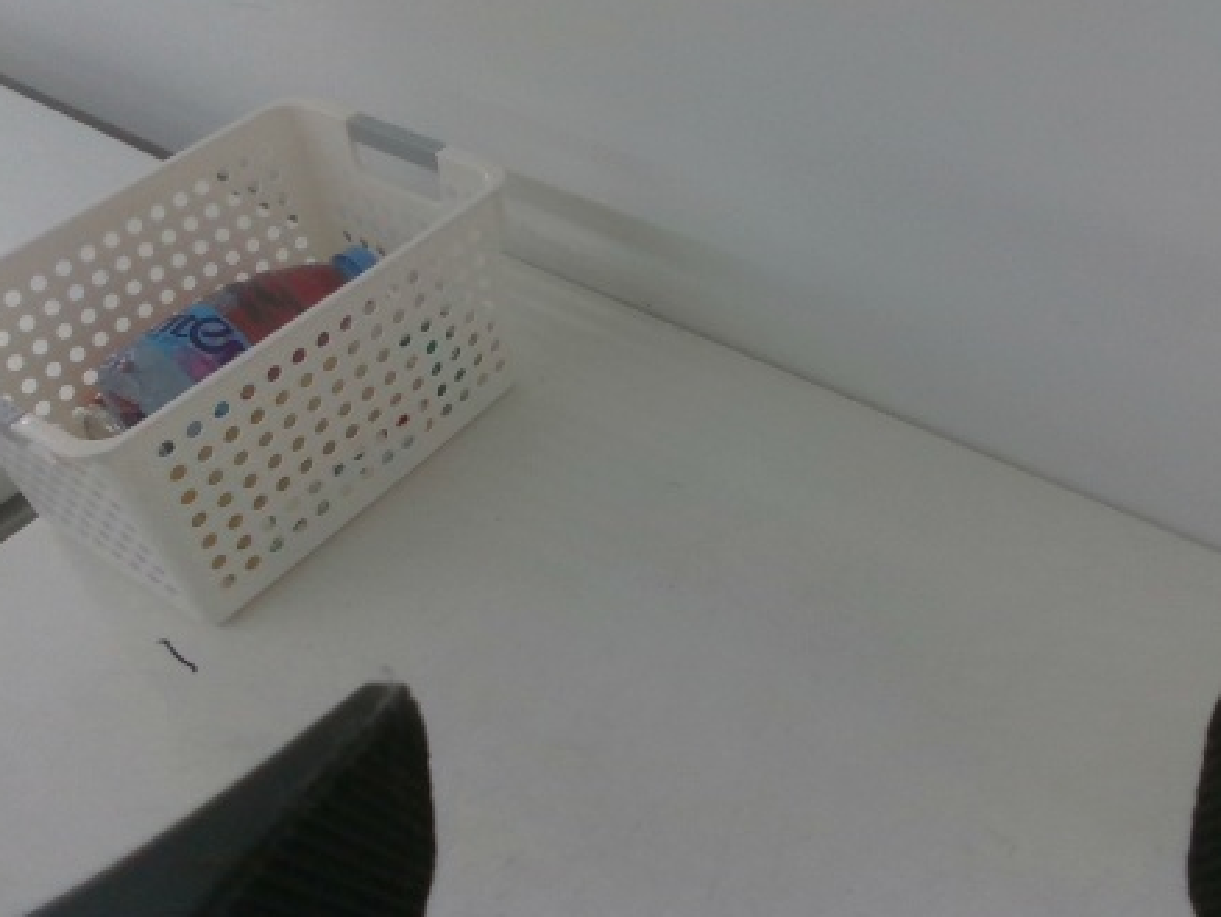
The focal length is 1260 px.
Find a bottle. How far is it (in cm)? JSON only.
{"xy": [246, 313], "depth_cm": 66.2}
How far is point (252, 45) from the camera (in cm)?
93.7
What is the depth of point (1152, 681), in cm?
60.8
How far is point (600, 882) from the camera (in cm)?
54.7
